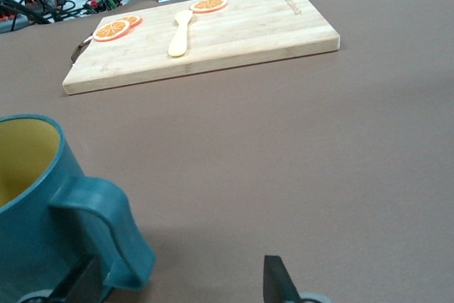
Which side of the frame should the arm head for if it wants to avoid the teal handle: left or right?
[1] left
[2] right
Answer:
[2]
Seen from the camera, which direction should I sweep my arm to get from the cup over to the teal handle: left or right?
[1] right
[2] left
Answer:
[1]
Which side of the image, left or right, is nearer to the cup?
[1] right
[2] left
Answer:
[2]
